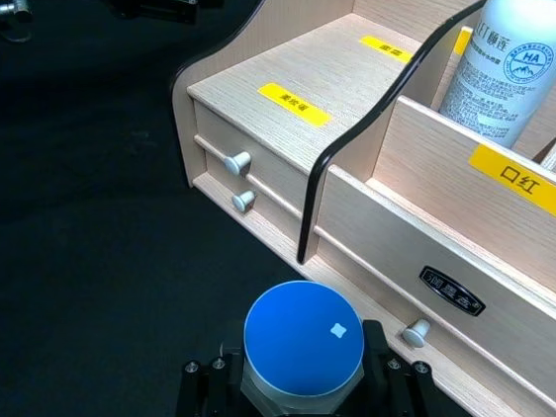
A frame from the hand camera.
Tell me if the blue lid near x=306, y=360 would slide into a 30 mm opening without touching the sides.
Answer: no
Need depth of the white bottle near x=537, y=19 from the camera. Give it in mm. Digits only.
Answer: 156
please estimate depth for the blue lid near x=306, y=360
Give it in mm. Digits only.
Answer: 147
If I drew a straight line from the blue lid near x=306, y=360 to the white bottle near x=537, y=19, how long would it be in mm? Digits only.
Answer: 164
